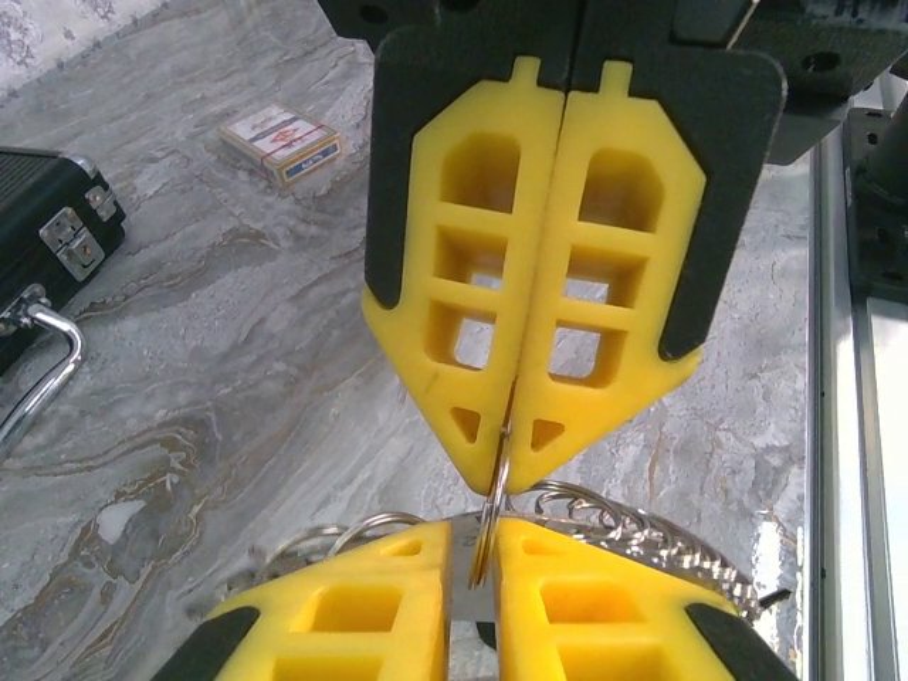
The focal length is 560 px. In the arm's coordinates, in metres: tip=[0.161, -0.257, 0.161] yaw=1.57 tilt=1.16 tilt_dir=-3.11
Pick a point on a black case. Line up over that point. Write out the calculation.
Black case: pixel (61, 213)
Where the gripper would land: below the image
Gap right in the image ≈ -0.247 m
Gap up in the image ≈ 0.234 m
Image right, in the arm's axes = (cos(yaw), sin(yaw)) = (cos(1.57), sin(1.57)) = (0.001, 1.000)
Image up, in the arm's axes = (-sin(yaw), cos(yaw)) = (-1.000, 0.001)
Move = gap right · image right + gap up · image up = -0.247 · (0.001, 1.000) + 0.234 · (-1.000, 0.001) = (-0.234, -0.247) m
Goal = tip + move = (0.161, -0.257) + (-0.234, -0.247) = (-0.073, -0.504) m
Length of the move = √((-0.234)² + (-0.247)²) = 0.340 m
Lined up already (within 0.02 m)? 0.340 ≥ 0.02, so no
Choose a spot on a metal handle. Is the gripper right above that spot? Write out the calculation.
Metal handle: pixel (30, 311)
Where the gripper would land: below the image
Gap right in the image ≈ -0.251 m
Gap up in the image ≈ 0.176 m
Image right, in the arm's axes = (cos(yaw), sin(yaw)) = (cos(1.57), sin(1.57)) = (0.001, 1.000)
Image up, in the arm's axes = (-sin(yaw), cos(yaw)) = (-1.000, 0.001)
Move = gap right · image right + gap up · image up = -0.251 · (0.001, 1.000) + 0.176 · (-1.000, 0.001) = (-0.176, -0.251) m
Goal = tip + move = (0.161, -0.257) + (-0.176, -0.251) = (-0.015, -0.508) m
Length of the move = √((-0.176)² + (-0.251)²) = 0.307 m
Lined up (within 0.02 m)? 0.307 ≥ 0.02, so no
